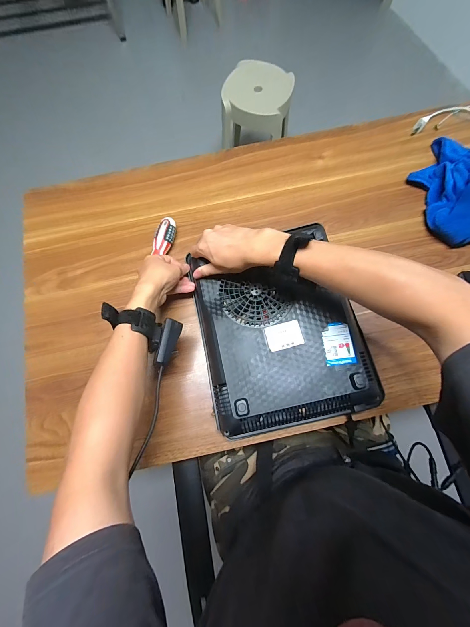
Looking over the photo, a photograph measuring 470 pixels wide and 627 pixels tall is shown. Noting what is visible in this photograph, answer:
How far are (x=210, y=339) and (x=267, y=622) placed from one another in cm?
31.9

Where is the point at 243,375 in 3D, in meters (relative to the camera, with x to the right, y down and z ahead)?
(0.013, 0.097, 0.427)

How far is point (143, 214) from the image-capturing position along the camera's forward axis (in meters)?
0.567

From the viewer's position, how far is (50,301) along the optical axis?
51.0 centimetres

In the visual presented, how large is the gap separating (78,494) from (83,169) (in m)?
2.541

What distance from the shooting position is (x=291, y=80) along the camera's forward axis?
103.4cm

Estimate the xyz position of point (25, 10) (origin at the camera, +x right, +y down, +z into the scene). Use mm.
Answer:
(-1236, -1787, 1620)

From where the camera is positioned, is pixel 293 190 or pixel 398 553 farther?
pixel 293 190

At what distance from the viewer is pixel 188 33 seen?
1.735m

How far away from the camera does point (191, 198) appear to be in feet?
1.896

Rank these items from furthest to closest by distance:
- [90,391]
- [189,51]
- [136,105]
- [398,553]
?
[136,105] > [189,51] > [90,391] > [398,553]

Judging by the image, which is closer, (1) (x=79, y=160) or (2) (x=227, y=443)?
(2) (x=227, y=443)

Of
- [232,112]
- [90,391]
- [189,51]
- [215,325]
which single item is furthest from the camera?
[189,51]

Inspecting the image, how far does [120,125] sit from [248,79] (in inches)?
58.10

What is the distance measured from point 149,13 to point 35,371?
7.789ft

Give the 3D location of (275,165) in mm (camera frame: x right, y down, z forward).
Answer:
(87, -317, 591)

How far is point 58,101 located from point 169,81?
79.4cm

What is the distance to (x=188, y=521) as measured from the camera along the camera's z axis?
0.510 metres

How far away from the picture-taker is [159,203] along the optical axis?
0.572m

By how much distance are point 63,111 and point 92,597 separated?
264.0 centimetres

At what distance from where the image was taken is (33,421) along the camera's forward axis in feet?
1.555

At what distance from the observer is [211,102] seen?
77.11 inches

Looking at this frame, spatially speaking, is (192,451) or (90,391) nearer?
(90,391)
